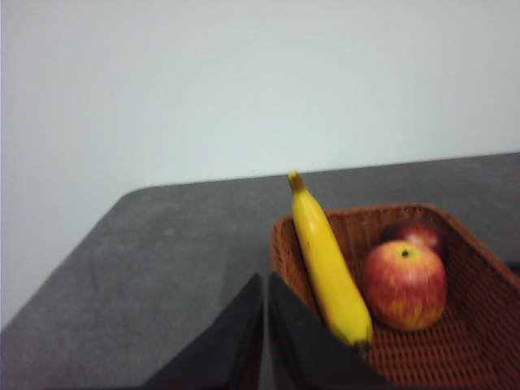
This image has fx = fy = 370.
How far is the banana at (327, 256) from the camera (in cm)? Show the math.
Physical size ≈ 3.8 cm
Opposite edges: (305, 266), (341, 251)
Size in pixels = √((341 − 305)² + (266 − 251)²) = 39 px
Distance from the camera = focal length × physical size ÷ size in pixels = 370 × 3.8 ÷ 39 = 36.1 cm
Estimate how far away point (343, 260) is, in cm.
35.7
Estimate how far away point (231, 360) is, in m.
0.074
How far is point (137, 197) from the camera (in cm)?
70.7
